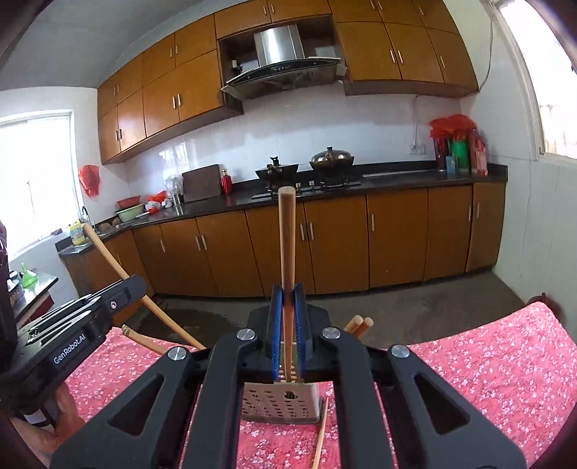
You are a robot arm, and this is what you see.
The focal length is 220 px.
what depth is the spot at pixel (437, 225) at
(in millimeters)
1201 millimeters
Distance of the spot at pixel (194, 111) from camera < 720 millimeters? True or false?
False
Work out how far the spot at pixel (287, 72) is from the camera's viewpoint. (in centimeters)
117 centimeters
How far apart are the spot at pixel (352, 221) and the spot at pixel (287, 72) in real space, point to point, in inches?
41 inches
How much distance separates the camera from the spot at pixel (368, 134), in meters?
1.59 meters
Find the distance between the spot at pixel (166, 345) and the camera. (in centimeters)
43 centimeters
